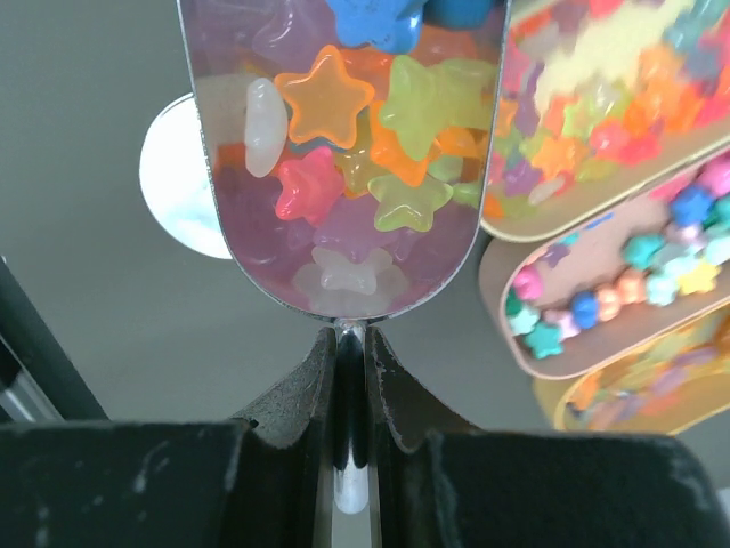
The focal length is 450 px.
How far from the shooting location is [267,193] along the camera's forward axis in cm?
10.1

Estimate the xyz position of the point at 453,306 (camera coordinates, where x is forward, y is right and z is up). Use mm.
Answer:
(288, 57, -18)

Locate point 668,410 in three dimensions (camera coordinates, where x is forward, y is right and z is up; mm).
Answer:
(328, 226, -98)

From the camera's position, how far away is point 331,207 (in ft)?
0.34

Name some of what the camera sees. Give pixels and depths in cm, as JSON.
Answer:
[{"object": "metal scoop", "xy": [342, 160], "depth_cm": 9.9}, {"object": "tan trays", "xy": [611, 126], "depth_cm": 23.2}]

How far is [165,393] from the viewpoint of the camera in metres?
0.28

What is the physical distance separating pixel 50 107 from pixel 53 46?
0.086 feet

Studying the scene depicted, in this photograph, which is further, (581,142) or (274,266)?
(581,142)

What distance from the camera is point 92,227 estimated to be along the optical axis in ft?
0.75

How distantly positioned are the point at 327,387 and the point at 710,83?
25.7 cm

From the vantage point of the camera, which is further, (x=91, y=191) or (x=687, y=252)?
(x=687, y=252)

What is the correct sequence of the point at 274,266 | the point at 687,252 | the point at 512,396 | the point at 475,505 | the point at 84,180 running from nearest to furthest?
the point at 475,505 → the point at 274,266 → the point at 84,180 → the point at 687,252 → the point at 512,396

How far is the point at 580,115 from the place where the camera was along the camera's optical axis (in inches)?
9.00

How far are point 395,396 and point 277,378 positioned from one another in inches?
8.58

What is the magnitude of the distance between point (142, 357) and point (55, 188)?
4.22 inches

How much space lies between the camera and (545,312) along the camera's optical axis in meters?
0.29

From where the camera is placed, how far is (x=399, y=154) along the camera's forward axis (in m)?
0.10

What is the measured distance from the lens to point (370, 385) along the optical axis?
97 millimetres
